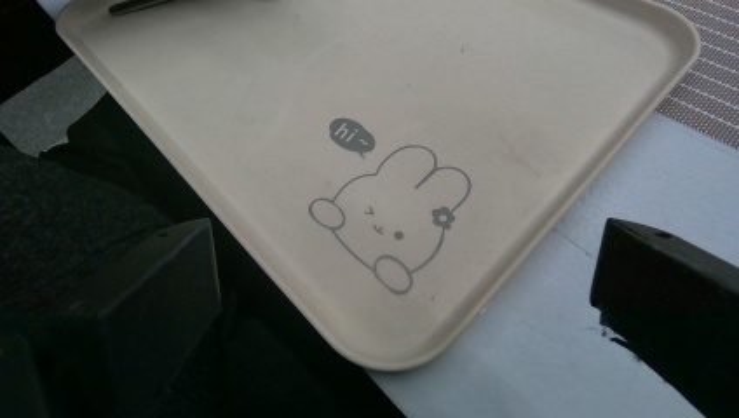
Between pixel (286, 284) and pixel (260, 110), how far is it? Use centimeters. 11.8 centimeters
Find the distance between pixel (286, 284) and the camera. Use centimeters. 17.6 centimeters
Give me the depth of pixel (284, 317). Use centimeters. 18.2 centimeters
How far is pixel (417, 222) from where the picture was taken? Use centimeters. 19.0 centimeters
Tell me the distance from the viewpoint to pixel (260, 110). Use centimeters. 23.6 centimeters
